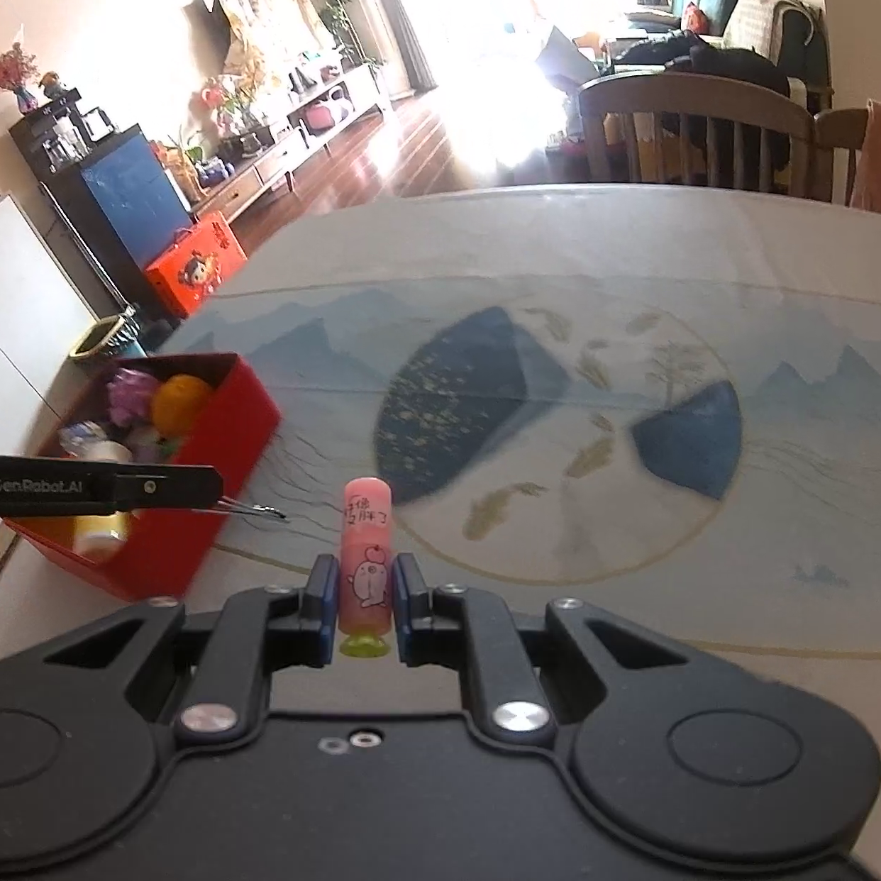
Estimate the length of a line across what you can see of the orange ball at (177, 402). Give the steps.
Physical size ≈ 4.9 cm
Edges: (159, 433), (194, 376)
Size in the image = √((194 − 159)² + (433 − 376)²) = 67 px
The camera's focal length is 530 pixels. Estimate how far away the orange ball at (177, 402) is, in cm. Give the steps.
Depth = focal length × physical size ÷ size in the image = 530 × 4.9 ÷ 67 = 38.8 cm
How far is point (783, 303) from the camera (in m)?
0.294
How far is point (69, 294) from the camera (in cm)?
178.5
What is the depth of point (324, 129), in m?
3.214
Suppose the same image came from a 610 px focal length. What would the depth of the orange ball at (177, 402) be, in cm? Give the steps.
Depth = focal length × physical size ÷ size in the image = 610 × 4.9 ÷ 67 = 44.6 cm
